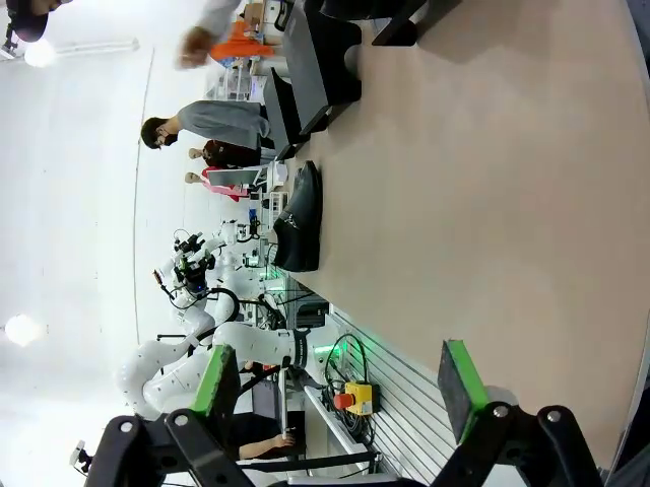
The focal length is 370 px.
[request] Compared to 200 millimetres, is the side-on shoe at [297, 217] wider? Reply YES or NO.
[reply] NO
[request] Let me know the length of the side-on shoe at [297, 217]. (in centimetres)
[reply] That's around 26 centimetres.
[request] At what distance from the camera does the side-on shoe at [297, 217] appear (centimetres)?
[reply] Looks like 86 centimetres.
